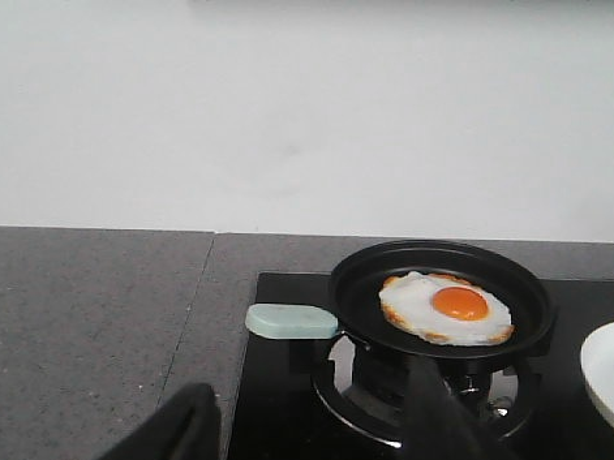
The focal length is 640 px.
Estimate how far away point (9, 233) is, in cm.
74.3
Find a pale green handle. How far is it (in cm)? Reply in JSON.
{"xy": [266, 319], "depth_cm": 39.2}
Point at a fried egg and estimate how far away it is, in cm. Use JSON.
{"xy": [438, 306], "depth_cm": 48.1}
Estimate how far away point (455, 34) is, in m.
0.642
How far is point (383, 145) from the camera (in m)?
0.703
